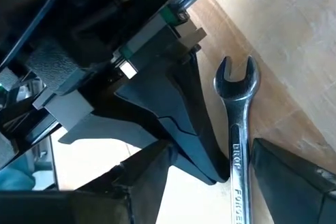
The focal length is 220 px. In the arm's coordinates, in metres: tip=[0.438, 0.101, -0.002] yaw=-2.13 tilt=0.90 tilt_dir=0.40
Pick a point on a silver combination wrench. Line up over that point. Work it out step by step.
Silver combination wrench: at (238, 143)
Where the gripper would land: (211, 147)
Offset right in the picture ~ 0.009 m
Offset up in the picture ~ 0.002 m
Picture right, in the arm's axes = (cos(yaw), sin(yaw)) = (cos(-2.13), sin(-2.13)) = (-0.531, -0.848)
Picture up, in the arm's axes = (-sin(yaw), cos(yaw)) = (0.848, -0.531)
Move = offset right * picture right + offset up * picture up = 0.009 * (-0.531, -0.848) + 0.002 * (0.848, -0.531) = (-0.003, -0.009) m
New position = tip + move = (0.438, 0.101) + (-0.003, -0.009) = (0.435, 0.092) m
Distance to move = sqrt((-0.003)**2 + (-0.009)**2) = 0.009 m
Lined up already (within 0.02 m)? 0.009 < 0.02, so yes
